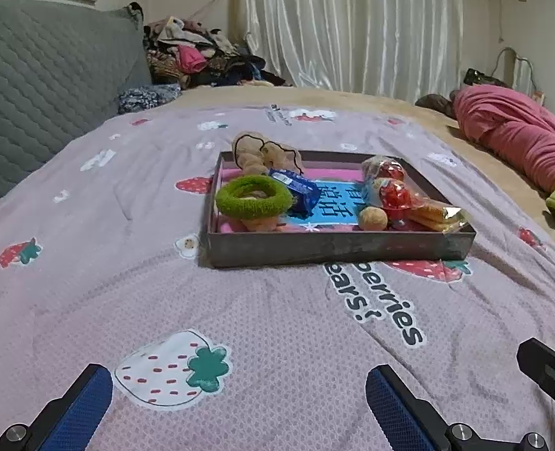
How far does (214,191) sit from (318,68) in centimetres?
238.9

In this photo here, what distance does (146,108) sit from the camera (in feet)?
3.569

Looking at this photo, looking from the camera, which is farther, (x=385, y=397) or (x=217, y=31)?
(x=217, y=31)

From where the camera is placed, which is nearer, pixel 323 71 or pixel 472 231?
pixel 472 231

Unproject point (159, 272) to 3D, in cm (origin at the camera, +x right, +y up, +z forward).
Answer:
(-10.5, -4.0, 25.6)

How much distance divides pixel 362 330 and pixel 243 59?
1.942 metres

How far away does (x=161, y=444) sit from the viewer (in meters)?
0.126

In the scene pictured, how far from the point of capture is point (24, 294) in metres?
0.208

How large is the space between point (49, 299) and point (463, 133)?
120.4 cm

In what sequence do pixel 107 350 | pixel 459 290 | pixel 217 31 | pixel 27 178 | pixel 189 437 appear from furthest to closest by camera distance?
pixel 217 31 > pixel 27 178 > pixel 459 290 > pixel 107 350 > pixel 189 437

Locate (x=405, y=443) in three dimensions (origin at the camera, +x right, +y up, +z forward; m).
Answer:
(0.042, -0.064, 0.070)

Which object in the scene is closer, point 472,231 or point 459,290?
point 459,290

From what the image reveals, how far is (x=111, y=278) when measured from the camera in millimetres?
239

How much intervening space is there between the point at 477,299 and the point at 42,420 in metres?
0.324

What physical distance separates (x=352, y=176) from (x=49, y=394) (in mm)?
466

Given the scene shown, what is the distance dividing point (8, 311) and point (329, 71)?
2.670 meters

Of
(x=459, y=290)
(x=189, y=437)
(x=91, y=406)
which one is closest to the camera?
(x=91, y=406)

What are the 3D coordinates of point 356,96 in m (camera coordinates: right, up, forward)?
(0.406, 0.660, 1.410)

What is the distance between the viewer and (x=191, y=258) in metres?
0.281

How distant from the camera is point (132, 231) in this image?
0.308 metres

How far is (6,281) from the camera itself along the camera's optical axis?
217 millimetres

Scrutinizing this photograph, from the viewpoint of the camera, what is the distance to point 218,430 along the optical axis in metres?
0.139

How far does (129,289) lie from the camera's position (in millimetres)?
231
